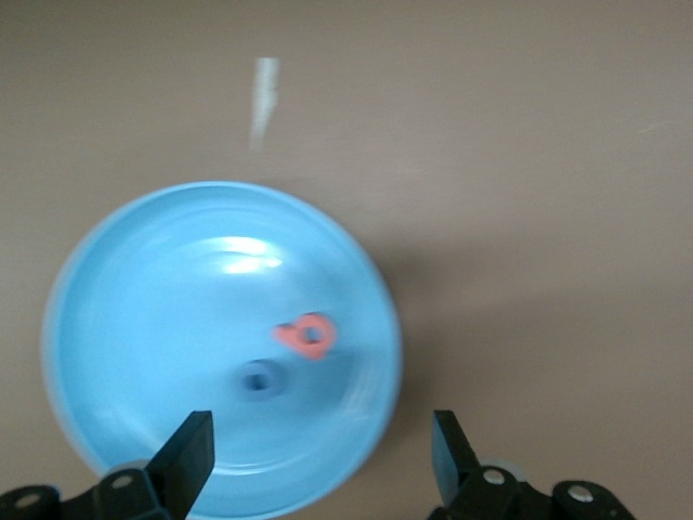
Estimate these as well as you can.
Operator: Compute the lateral displacement of the blue plate at 130,314 from the center of the fingertips. A rough figure will do.
Robot: 120 mm to the left
Operator: Moving forward 200 mm along where it's aimed, does the hand stay short of the blue plate at 130,314? Return a boolean.
Robot: false
Operator: wrist view, fingers at the blue plate at 130,314, up or down?
Robot: up
